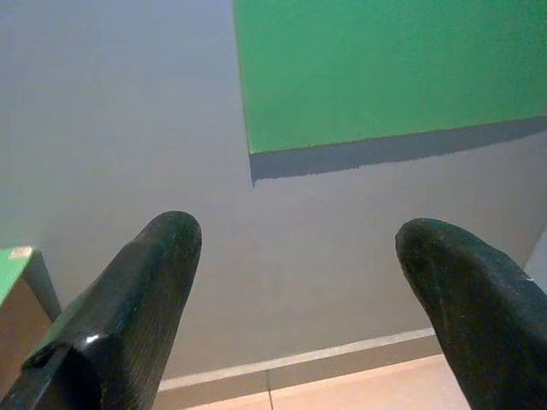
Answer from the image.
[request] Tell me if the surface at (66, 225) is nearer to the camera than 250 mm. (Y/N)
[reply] N
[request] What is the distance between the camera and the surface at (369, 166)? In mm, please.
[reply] ~518 mm
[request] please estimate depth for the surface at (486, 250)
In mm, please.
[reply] ~75 mm
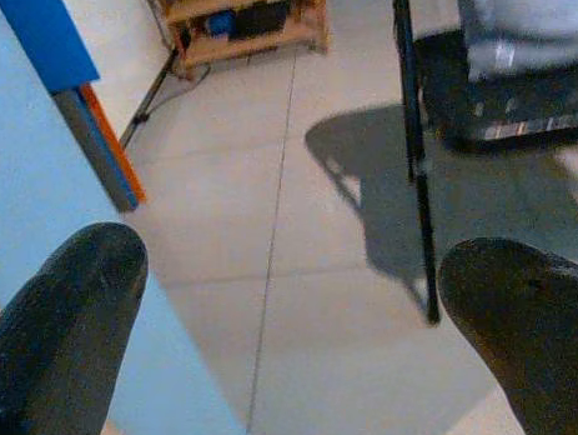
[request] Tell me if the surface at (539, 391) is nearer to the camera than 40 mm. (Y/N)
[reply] N
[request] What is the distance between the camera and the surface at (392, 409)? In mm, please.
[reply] ~777 mm
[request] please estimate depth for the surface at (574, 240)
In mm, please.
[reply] ~901 mm
